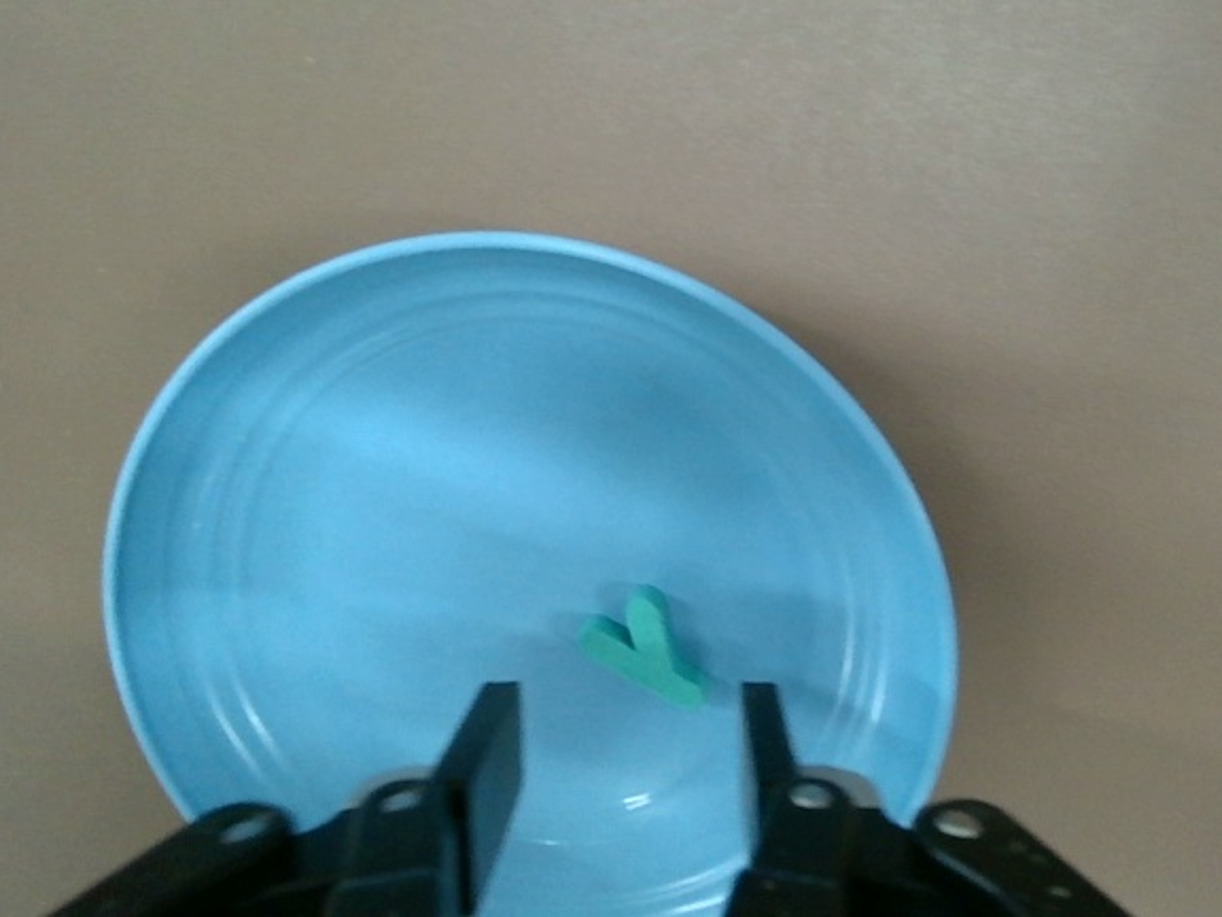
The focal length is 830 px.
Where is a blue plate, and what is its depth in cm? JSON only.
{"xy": [376, 451], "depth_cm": 19.6}
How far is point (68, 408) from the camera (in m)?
0.208
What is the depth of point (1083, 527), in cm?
19.4
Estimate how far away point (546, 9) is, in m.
0.174
